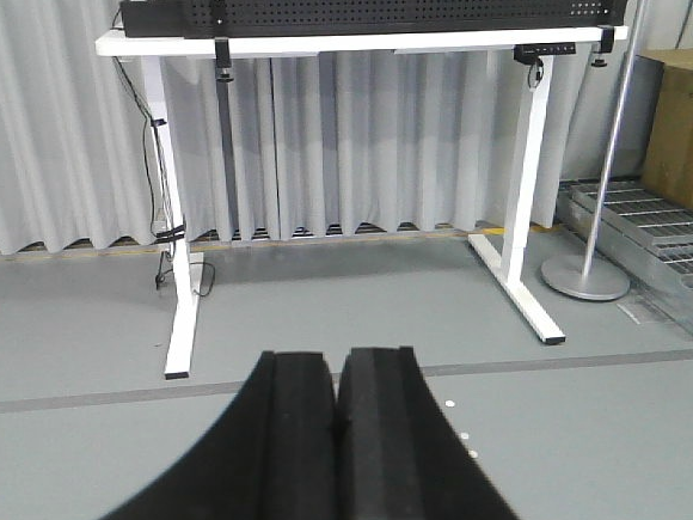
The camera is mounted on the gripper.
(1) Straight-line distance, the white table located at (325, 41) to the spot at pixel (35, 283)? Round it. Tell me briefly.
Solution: It comes to 1.3 m.
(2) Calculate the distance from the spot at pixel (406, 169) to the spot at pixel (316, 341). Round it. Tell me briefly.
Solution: ~0.8 m
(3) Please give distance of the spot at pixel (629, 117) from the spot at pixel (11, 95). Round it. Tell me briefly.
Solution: I'd say 2.2 m.
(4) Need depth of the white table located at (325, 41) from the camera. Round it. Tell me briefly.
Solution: 1.2 m.
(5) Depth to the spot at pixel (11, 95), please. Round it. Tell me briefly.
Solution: The camera is 1.9 m from the spot at pixel (11, 95).
